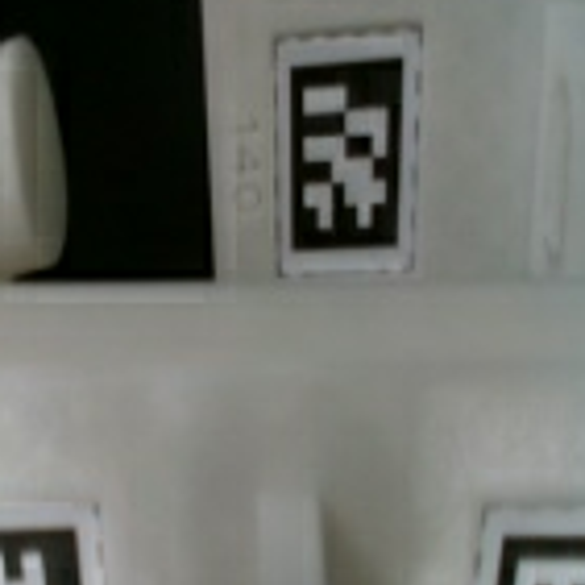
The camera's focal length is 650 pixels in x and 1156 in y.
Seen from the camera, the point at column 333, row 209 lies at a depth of 4.8 in.
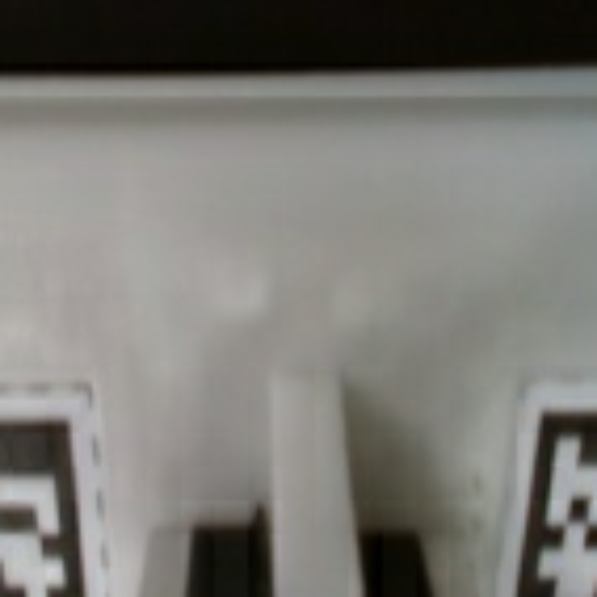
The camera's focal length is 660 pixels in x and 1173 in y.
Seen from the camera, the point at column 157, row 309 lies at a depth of 2.8 in.
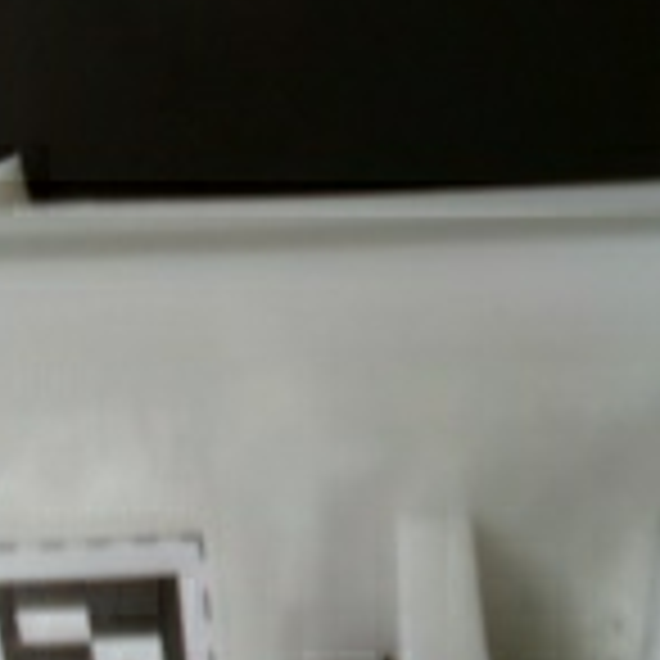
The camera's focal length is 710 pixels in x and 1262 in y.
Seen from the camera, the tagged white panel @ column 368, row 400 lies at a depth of 2.8 in.
